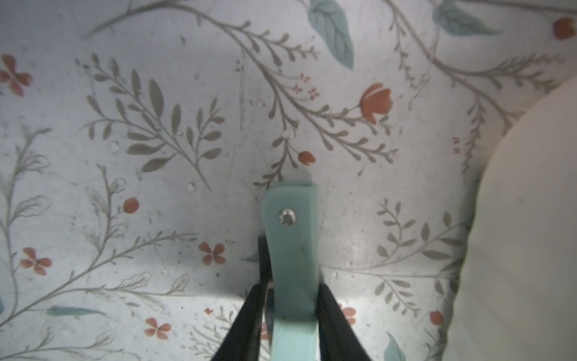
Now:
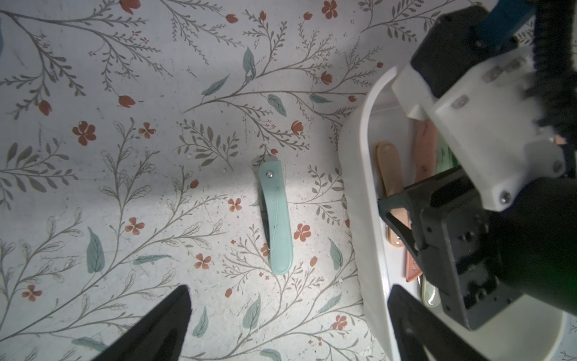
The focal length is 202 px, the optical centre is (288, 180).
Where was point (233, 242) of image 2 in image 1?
[208, 311]
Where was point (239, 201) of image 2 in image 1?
[221, 249]
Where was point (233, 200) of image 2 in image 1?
[210, 246]
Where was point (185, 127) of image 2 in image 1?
[98, 76]
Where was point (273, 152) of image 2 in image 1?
[304, 159]
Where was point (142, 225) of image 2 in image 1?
[49, 261]
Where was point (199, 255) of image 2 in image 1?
[151, 320]
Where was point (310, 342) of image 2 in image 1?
out of view
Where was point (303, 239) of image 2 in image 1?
hidden
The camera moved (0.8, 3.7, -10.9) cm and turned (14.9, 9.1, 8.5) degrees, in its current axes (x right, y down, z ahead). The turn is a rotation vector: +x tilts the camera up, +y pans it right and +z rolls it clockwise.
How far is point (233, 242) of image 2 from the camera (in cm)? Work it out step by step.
Match in image 1: (208, 311)
Lens distortion: small, but non-square pixels can throw off triangulation
Depth by eye: about 18.2 cm
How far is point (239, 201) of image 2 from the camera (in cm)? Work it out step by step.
Match in image 1: (221, 249)
Lens distortion: small
With the camera's turn undone = (221, 249) rotated by (-14.9, -9.1, -8.5) degrees = (188, 338)
Shift in y = 338 - 201 = 137 px
Pixels from centre = 338 - 180 = 158 px
Depth = (focal length * move down - pixels from centre * move ahead) / shift = (202 * 3.7 - 158 * (-10.9)) / 137 = (747.4 - (-1722.2)) / 137 = 2469.6 / 137 = 18.0 cm
